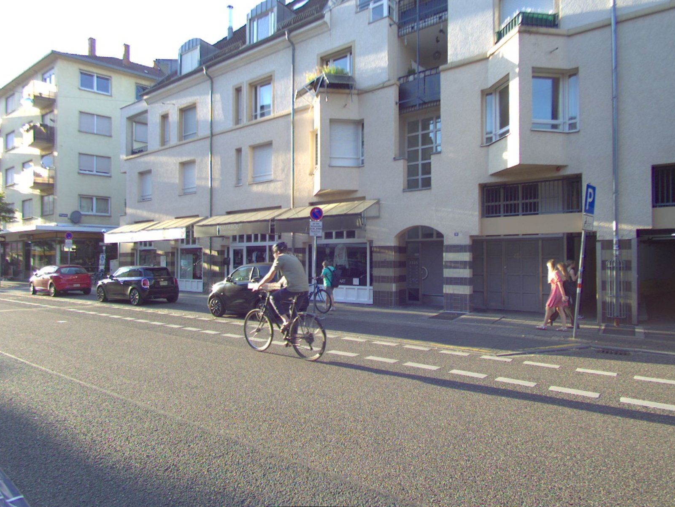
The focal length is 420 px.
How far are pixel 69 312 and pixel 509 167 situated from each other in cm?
1373

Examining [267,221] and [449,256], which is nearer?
[449,256]

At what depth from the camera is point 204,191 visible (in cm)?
1997

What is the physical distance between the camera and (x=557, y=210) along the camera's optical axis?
504 inches

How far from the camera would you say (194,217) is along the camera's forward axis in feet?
67.6

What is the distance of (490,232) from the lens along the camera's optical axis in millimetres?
12692

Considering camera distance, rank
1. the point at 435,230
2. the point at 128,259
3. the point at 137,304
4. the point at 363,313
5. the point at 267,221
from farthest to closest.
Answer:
the point at 128,259
the point at 267,221
the point at 435,230
the point at 137,304
the point at 363,313

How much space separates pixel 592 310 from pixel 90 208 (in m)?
32.6

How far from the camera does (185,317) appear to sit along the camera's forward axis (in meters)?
11.9

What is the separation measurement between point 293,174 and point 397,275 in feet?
19.1

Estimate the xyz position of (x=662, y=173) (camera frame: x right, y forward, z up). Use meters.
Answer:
(7.80, 10.57, 1.87)

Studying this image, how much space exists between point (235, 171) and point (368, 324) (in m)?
11.0

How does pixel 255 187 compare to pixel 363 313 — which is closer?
pixel 363 313

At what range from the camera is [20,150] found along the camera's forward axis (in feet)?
111

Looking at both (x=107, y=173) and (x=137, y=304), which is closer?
(x=137, y=304)

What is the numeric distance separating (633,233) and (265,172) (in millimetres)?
12984

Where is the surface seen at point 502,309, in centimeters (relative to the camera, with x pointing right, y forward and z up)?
(522, 1368, -173)

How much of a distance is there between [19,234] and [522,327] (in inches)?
1388

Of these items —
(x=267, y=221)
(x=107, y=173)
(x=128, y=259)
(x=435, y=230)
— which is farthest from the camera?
(x=107, y=173)

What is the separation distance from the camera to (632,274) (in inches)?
419

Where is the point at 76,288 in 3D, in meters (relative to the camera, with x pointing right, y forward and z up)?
(-12.20, 19.04, -1.59)

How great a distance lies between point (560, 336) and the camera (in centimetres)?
928

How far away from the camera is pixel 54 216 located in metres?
29.7
